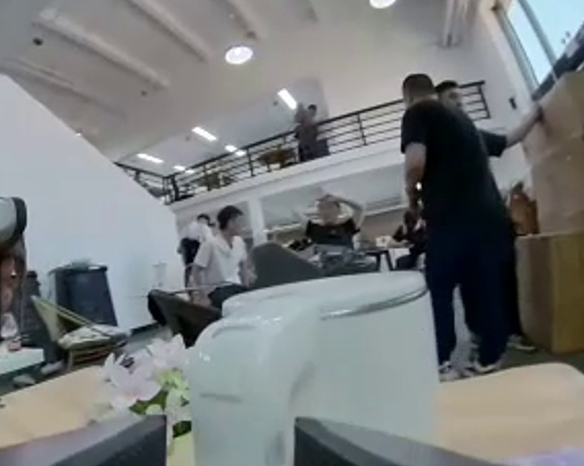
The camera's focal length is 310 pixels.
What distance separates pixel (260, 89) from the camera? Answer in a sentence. In camera coordinates, pixel (260, 89) has a depth of 21.6ft.
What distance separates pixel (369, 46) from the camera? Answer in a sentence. In camera coordinates, pixel (369, 46) has a depth of 19.6ft.
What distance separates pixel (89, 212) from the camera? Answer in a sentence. In camera coordinates, pixel (89, 212) has a depth of 11.0ft.
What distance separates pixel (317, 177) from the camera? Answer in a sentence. In camera coordinates, pixel (317, 177) has a depth of 20.3ft.
